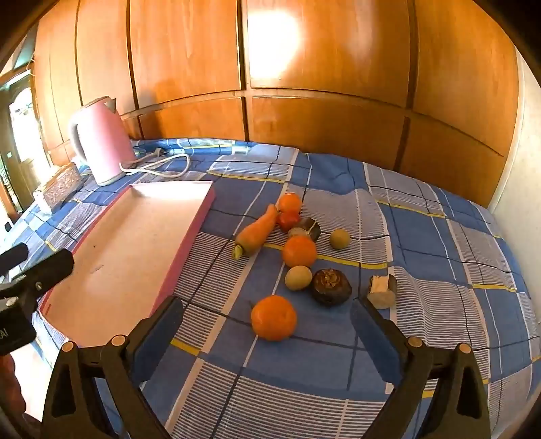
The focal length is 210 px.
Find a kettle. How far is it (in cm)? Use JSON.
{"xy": [100, 139], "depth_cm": 36.3}
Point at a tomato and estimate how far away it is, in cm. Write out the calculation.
Pixel: (288, 218)
Edges: (280, 225), (296, 212)
Apparent span = sqrt((296 - 280)**2 + (225 - 212)**2) = 21 px
Physical span ~ 2.9 cm
Distance from the camera = focal length * physical span / apparent span = 210 * 2.9 / 21 = 29.0 cm
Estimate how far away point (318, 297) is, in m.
0.195
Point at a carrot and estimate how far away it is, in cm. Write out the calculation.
Pixel: (252, 236)
Edges: (247, 225), (264, 241)
Apparent span = sqrt((264 - 247)**2 + (241 - 225)**2) = 23 px
Physical span ~ 2.8 cm
Distance from the camera = focal length * physical span / apparent span = 210 * 2.8 / 23 = 25.6 cm
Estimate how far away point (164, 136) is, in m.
0.537
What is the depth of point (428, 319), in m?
0.164
